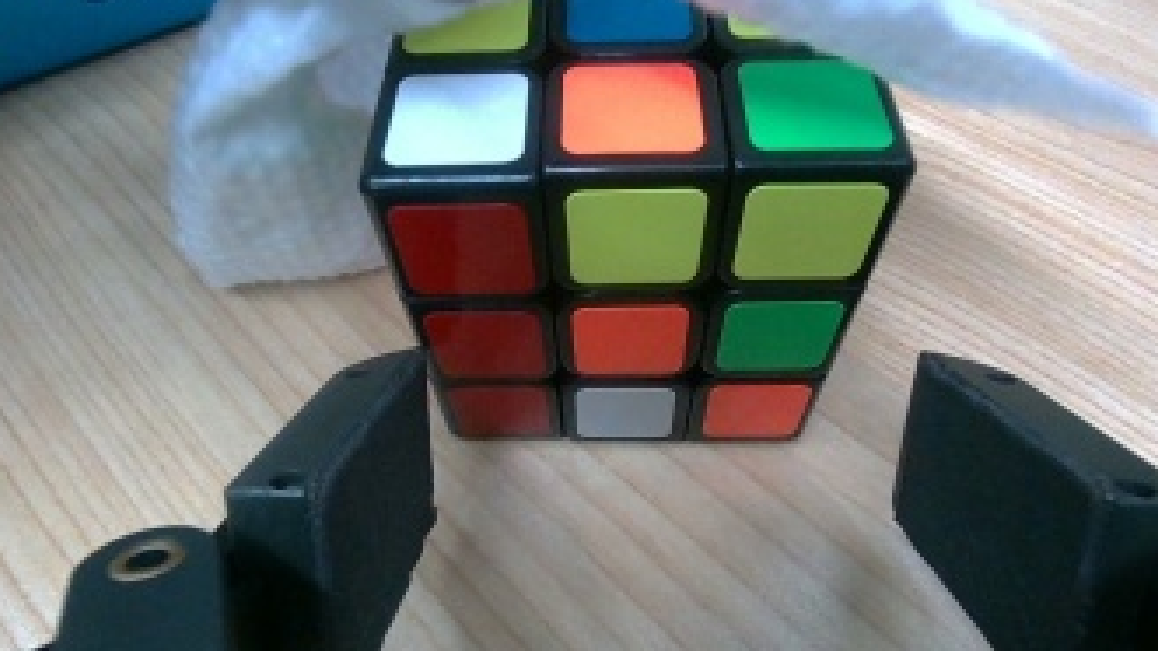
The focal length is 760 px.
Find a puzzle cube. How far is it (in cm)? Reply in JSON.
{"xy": [631, 215], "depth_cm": 7.2}
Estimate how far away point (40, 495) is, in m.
0.121
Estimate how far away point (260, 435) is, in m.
0.126
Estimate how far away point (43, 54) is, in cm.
17.4
